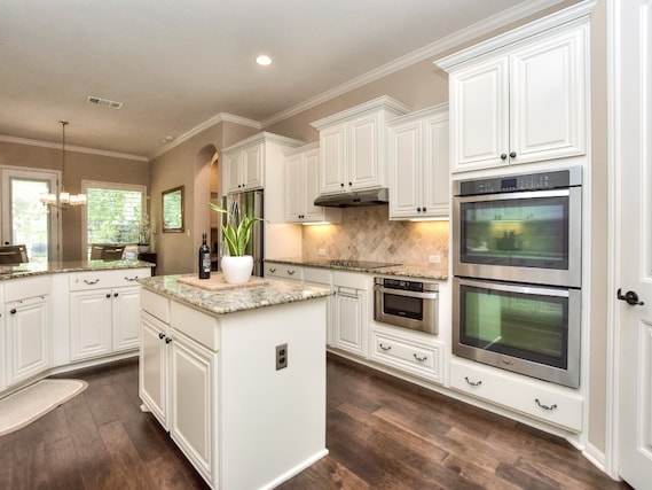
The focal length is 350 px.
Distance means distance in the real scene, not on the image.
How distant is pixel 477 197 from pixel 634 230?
0.86 metres

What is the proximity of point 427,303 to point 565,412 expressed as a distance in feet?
3.32

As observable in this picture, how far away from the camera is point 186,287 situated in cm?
198

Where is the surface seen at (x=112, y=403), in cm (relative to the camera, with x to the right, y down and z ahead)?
(-153, 114, 252)

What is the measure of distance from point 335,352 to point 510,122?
251 centimetres

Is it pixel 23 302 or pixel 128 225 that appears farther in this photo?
pixel 128 225

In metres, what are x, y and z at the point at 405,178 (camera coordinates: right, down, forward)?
(0.70, -0.59, 3.05)

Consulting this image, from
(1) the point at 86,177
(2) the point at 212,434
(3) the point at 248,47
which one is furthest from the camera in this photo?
(1) the point at 86,177

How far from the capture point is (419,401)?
2.53 m

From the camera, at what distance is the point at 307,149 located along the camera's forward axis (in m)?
4.10

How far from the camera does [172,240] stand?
6551mm

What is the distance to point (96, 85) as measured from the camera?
13.2ft

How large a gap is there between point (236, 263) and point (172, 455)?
1.10 meters

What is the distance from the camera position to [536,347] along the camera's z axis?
207 centimetres

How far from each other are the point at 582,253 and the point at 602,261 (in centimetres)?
11

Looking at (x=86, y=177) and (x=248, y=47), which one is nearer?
(x=248, y=47)

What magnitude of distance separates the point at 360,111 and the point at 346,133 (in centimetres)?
25

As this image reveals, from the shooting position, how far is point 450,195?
2458 millimetres

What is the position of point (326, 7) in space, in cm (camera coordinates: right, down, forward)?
(0, -181, 264)

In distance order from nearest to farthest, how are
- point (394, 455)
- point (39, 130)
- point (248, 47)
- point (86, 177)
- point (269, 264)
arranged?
point (394, 455) → point (248, 47) → point (269, 264) → point (39, 130) → point (86, 177)

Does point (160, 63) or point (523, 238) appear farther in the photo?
point (160, 63)

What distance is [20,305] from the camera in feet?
8.77

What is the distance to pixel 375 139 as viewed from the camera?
323cm
